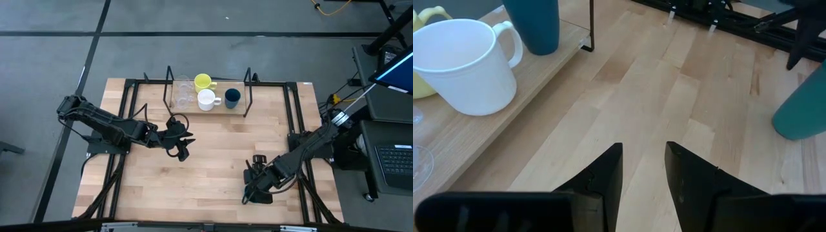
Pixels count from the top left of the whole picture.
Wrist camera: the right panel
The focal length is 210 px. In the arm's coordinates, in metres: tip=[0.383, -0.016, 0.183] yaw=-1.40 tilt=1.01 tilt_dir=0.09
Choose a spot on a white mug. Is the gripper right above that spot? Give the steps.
White mug: at (468, 67)
Where the gripper would land: (609, 225)
Offset right in the image ≈ -0.158 m
Offset up in the image ≈ 0.117 m
Image right, in the arm's axes = (cos(yaw), sin(yaw)) = (cos(-1.40), sin(-1.40)) = (0.170, -0.985)
Image up, in the arm's axes = (-sin(yaw), cos(yaw)) = (0.985, 0.170)
Move = offset right * image right + offset up * image up = -0.158 * (0.170, -0.985) + 0.117 * (0.985, 0.170) = (0.088, 0.176) m
New position = tip + move = (0.383, -0.016) + (0.088, 0.176) = (0.471, 0.160) m
Distance to move = sqrt(0.088^2 + 0.176^2) = 0.197 m
Lined up (within 0.02 m)? 0.197 >= 0.02, so no
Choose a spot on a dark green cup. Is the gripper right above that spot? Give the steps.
Dark green cup: at (803, 110)
Where the gripper would land: (609, 225)
Offset right in the image ≈ 0.280 m
Offset up in the image ≈ 0.148 m
Image right, in the arm's axes = (cos(yaw), sin(yaw)) = (cos(-1.40), sin(-1.40)) = (0.170, -0.985)
Image up, in the arm's axes = (-sin(yaw), cos(yaw)) = (0.985, 0.170)
Move = offset right * image right + offset up * image up = 0.280 * (0.170, -0.985) + 0.148 * (0.985, 0.170) = (0.193, -0.251) m
New position = tip + move = (0.383, -0.016) + (0.193, -0.251) = (0.576, -0.267) m
Distance to move = sqrt(0.193^2 + (-0.251)^2) = 0.317 m
Lined up (within 0.02 m)? 0.317 >= 0.02, so no
